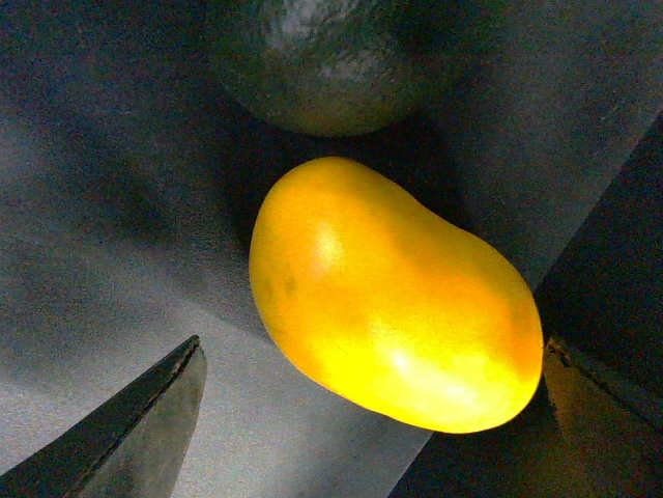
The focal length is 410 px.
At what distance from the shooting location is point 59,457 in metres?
0.063

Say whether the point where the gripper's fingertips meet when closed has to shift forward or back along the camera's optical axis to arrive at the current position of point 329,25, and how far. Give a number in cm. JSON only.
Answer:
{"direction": "back", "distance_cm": 1.9}

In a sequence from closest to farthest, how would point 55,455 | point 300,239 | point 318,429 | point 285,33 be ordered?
point 55,455, point 285,33, point 300,239, point 318,429

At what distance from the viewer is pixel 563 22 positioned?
17.7 cm

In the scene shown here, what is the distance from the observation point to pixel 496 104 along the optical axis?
0.560 feet

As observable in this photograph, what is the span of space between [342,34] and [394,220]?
44mm

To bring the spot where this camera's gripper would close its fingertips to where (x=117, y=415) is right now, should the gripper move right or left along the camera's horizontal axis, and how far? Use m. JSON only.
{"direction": "left", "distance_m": 0.045}

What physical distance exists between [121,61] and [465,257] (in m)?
0.106

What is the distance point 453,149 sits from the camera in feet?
0.540

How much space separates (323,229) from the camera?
0.102 meters

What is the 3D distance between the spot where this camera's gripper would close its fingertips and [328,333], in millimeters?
9

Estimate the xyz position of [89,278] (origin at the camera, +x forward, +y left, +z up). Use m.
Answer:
(0.118, 0.070, -0.007)

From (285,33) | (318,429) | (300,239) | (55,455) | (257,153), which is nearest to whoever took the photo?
(55,455)

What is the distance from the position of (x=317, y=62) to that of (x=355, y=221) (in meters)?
0.037

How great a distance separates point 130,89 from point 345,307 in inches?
3.28

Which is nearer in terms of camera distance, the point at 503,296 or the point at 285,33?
the point at 285,33

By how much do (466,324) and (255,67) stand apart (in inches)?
3.07

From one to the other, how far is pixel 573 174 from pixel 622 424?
0.525 feet

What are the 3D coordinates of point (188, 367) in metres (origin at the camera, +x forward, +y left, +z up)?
(0.089, 0.031, -0.024)

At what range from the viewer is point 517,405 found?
111mm

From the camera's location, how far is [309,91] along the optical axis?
0.300ft

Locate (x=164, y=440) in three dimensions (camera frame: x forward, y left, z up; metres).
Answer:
(0.081, 0.033, -0.037)

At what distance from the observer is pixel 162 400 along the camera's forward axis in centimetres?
7.9

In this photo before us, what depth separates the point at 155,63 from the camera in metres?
0.113

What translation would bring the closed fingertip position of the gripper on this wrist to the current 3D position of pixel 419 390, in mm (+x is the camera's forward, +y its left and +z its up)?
(1, -14, -11)

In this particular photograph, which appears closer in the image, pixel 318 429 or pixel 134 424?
pixel 134 424

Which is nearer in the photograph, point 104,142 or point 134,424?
point 134,424
